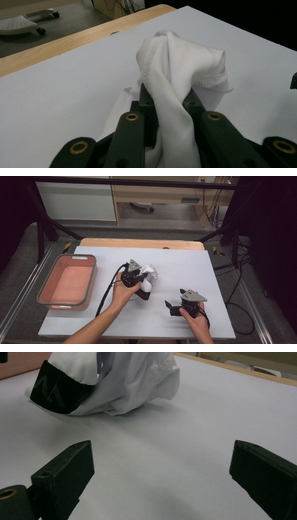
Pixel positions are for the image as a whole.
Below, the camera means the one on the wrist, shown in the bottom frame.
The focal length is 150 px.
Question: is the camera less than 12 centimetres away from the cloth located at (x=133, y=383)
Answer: No.

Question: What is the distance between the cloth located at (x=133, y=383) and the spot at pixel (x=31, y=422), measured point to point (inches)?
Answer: 6 inches.

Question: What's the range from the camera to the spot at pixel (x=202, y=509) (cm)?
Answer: 13 centimetres.

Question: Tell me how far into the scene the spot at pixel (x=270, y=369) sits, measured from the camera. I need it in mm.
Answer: 1096 millimetres.

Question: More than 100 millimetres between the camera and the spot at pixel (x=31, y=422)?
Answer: Yes.

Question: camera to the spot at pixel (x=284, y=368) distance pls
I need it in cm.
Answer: 105 centimetres.

